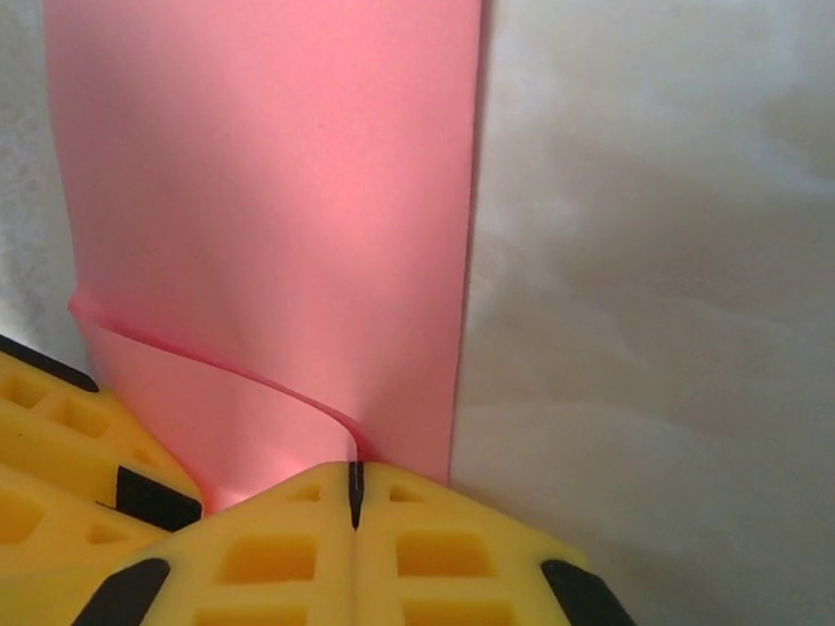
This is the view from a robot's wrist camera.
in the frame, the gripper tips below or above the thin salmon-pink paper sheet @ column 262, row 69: Below.
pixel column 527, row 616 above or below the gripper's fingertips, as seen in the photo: Below.
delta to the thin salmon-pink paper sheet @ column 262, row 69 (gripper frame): Left 0.01 meters, then up 0.06 meters, then forward 0.02 meters.
